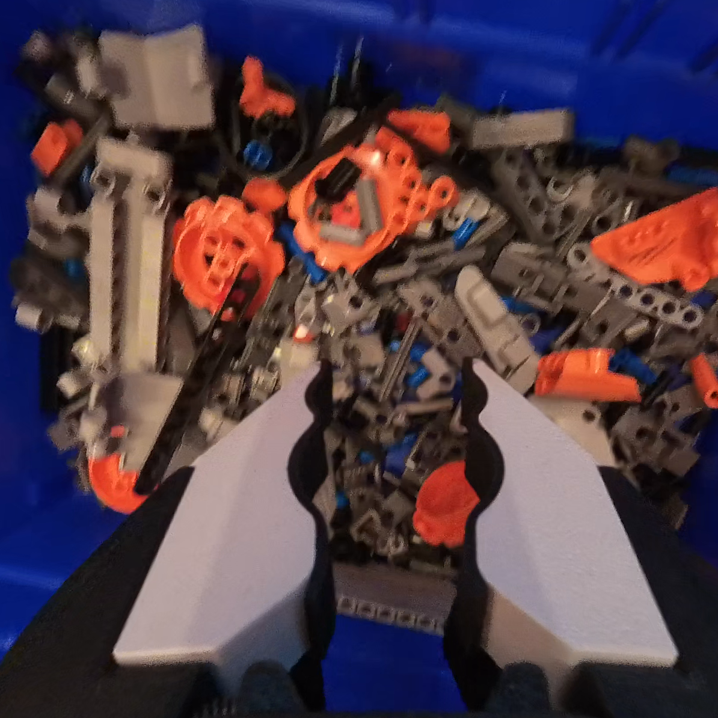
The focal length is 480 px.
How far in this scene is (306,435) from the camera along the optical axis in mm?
101

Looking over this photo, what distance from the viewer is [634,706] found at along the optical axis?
4.9cm

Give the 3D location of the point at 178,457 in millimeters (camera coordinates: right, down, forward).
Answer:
(-68, 40, 189)

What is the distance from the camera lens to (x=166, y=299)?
18.3 cm

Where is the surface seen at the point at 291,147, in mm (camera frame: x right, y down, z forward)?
(-20, -67, 169)

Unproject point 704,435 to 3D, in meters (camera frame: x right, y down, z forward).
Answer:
(0.133, 0.030, 0.173)

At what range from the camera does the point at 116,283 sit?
18.3 cm

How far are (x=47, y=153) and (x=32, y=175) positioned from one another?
14 mm

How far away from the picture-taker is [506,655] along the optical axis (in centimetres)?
6.3

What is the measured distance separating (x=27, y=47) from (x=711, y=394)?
25.6 centimetres

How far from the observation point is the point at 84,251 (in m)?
0.187

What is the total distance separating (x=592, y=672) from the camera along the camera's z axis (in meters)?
0.054

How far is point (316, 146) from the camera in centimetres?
17.1

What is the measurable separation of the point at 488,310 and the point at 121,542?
13.2cm

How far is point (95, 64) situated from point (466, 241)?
124 mm

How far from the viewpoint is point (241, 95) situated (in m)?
0.164
